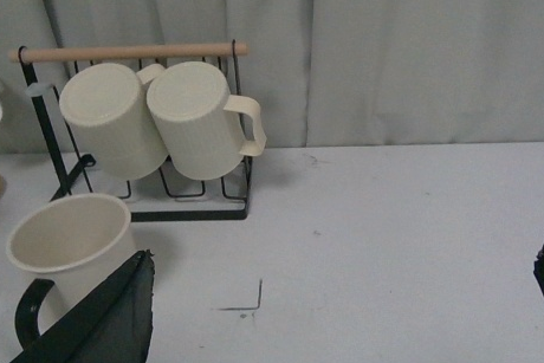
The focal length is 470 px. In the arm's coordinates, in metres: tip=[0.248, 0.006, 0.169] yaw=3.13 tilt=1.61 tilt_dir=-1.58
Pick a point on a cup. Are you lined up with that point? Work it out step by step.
Cup: pixel (68, 238)
Where the gripper would land if lowered straight down: below the image
Error right in the image ≈ -0.209 m
Error up in the image ≈ 0.251 m
Image right, in the arm's axes = (cos(yaw), sin(yaw)) = (cos(3.13), sin(3.13)) = (-1.000, 0.012)
Image up, in the arm's axes = (-sin(yaw), cos(yaw)) = (-0.012, -1.000)
Move = error right · image right + error up · image up = -0.209 · (-1.000, 0.012) + 0.251 · (-0.012, -1.000) = (0.206, -0.254) m
New position = tip + move = (0.248, 0.006) + (0.206, -0.254) = (0.454, -0.248) m
Length of the move = √(0.206² + (-0.254)²) = 0.327 m
Lined up (within 0.02 m)? 0.327 ≥ 0.02, so no
